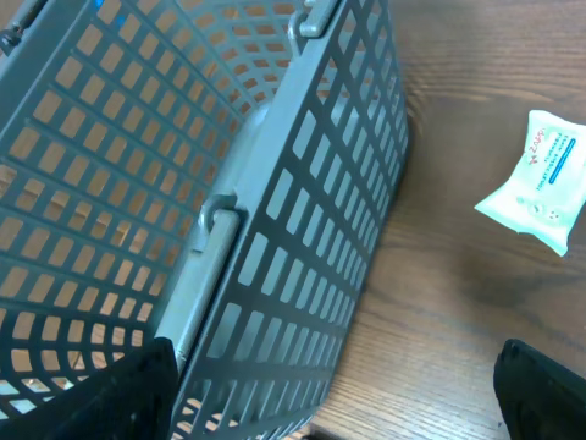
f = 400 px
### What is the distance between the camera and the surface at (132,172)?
Around 41.7 cm

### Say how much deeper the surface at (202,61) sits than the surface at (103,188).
Around 6.7 cm

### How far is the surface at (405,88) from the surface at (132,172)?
Around 33.3 cm

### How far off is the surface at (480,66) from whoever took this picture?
Around 45.1 cm

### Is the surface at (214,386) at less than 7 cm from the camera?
No

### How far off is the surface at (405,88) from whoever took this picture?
Around 48.8 cm

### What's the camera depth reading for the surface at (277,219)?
Around 19.1 cm

